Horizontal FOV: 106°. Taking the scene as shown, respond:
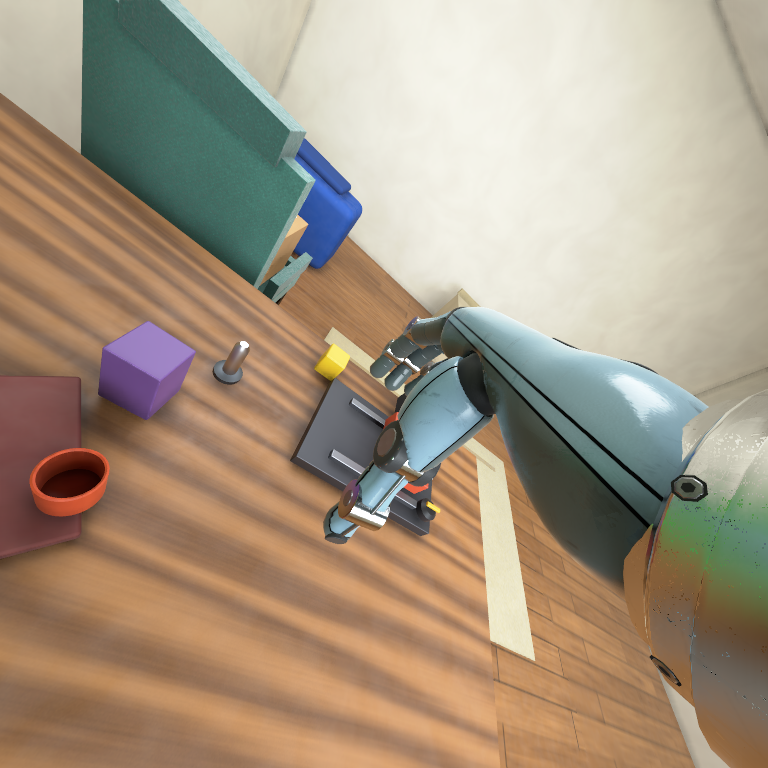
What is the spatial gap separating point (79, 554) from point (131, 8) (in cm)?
78.0

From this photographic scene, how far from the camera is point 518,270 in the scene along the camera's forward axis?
2.855 meters

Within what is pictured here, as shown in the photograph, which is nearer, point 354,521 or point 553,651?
point 354,521

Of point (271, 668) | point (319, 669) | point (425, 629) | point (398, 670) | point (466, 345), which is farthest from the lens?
point (425, 629)

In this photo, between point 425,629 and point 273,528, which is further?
point 425,629

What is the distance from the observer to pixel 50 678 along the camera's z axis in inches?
9.24

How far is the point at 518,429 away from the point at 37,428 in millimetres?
447

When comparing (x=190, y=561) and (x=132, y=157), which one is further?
(x=132, y=157)

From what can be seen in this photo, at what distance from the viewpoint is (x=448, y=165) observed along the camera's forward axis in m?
2.427

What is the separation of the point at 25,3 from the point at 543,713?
3536 mm

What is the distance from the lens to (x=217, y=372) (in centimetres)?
45.5

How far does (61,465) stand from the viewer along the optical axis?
27.4cm

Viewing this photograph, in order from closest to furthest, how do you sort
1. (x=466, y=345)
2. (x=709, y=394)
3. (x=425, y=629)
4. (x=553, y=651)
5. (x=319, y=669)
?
(x=466, y=345) < (x=319, y=669) < (x=425, y=629) < (x=553, y=651) < (x=709, y=394)

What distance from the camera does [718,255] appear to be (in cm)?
249.2

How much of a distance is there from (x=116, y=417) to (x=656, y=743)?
11.595ft

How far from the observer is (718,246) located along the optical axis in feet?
8.047

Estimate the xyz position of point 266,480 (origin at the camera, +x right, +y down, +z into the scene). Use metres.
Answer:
(-0.176, 0.144, 0.427)

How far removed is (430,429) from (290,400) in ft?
1.512

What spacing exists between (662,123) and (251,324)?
127.65 inches

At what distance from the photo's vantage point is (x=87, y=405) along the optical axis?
13.34 inches

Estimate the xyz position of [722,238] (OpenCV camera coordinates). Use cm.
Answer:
(286.1, -123.0, 241.4)

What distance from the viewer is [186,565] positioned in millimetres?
323

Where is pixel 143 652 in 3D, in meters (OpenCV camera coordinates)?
(-0.229, 0.256, 0.272)
